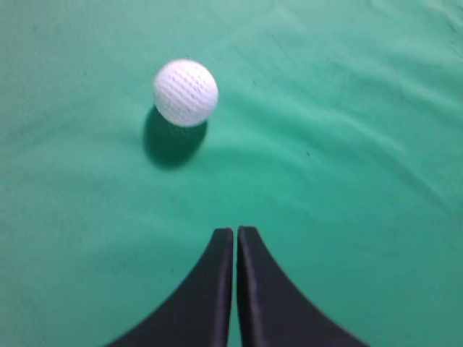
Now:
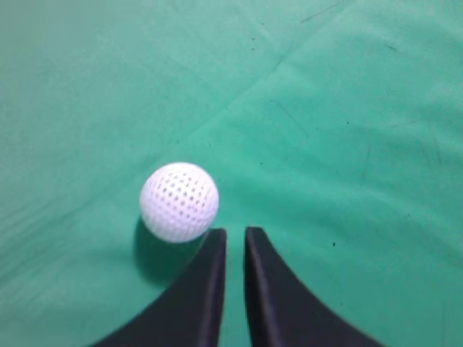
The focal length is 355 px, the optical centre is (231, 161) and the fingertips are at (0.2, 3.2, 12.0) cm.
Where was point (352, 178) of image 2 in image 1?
[328, 104]
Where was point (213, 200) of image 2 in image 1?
[213, 92]
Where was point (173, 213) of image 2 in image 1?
[180, 98]
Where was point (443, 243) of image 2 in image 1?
[399, 165]
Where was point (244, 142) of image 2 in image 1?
[241, 63]
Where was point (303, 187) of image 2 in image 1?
[287, 106]
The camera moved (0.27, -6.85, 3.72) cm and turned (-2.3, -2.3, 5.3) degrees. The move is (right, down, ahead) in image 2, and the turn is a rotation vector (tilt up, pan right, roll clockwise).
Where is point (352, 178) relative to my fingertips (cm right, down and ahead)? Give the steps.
Same point in image 1: (328, 104)
Lens distortion: small
Corrected for the turn = (328, 104) rotated by (2.3, 2.3, -5.3) degrees = (338, 79)
Disparity in y = 79 - 178 = -99 px
Pixels from centre = 79 - 161 = -82 px
Depth = (focal length × move down - pixels from centre × move ahead) / disparity = (355 × (-6.85) - (-82) × 3.72) / (-99) = (-2431.75 - (-305.04)) / (-99) = -2126.71 / (-99) = 21.5 cm
Right of the camera = (x - centre x) × depth / focal length = (352 - 231) × 21.5 / 355 = 7.3 cm
Down from the camera = (y - centre y) × depth / focal length = (178 - 161) × 21.5 / 355 = 1.0 cm
Offset = (right, down, depth) - fingertips = (7.3, 1.0, 21.5) - (0.2, 3.2, 12.0) = (7.1, -2.2, 9.5) cm
Would closing now pinch that exact spot? no
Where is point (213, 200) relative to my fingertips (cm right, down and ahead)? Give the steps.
Same point in image 1: (213, 92)
Lens distortion: small
Corrected for the turn = (213, 92) rotated by (2.3, 2.3, -5.3) degrees = (220, 79)
Disparity in y = 79 - 200 = -121 px
Pixels from centre = 79 - 161 = -82 px
Depth = (focal length × move down - pixels from centre × move ahead) / disparity = (355 × (-6.85) - (-82) × 3.72) / (-121) = (-2431.75 - (-305.04)) / (-121) = -2126.71 / (-121) = 17.6 cm
Right of the camera = (x - centre x) × depth / focal length = (213 - 231) × 17.6 / 355 = -0.9 cm
Down from the camera = (y - centre y) × depth / focal length = (200 - 161) × 17.6 / 355 = 1.9 cm
Offset = (right, down, depth) - fingertips = (-0.9, 1.9, 17.6) - (0.2, 3.2, 12.0) = (-1.1, -1.3, 5.6) cm
Would closing now pinch that exact spot? no
